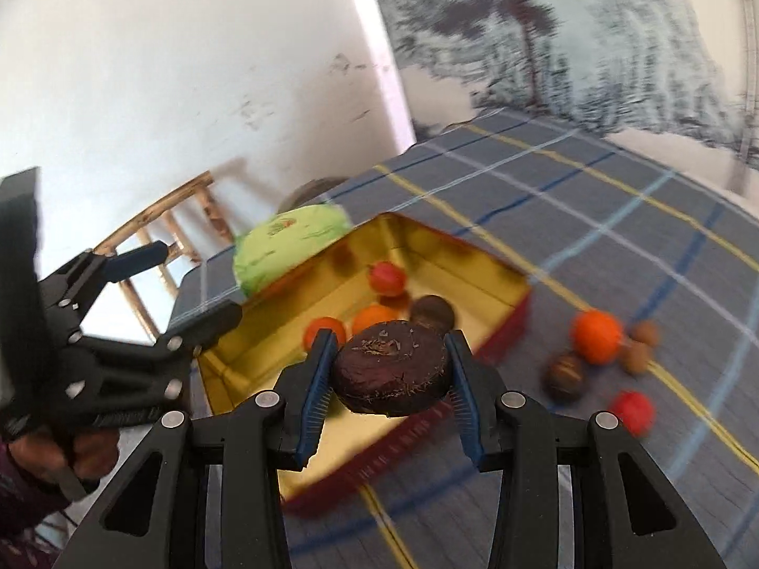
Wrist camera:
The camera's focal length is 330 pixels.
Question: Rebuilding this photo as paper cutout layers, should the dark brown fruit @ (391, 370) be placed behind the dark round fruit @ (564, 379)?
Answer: no

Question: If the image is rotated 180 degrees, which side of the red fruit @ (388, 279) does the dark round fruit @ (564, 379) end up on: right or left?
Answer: left

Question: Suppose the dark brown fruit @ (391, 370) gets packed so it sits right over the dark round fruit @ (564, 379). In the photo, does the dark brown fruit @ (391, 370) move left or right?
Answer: right

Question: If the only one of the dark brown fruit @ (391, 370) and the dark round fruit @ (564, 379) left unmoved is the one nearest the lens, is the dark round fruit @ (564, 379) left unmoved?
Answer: no

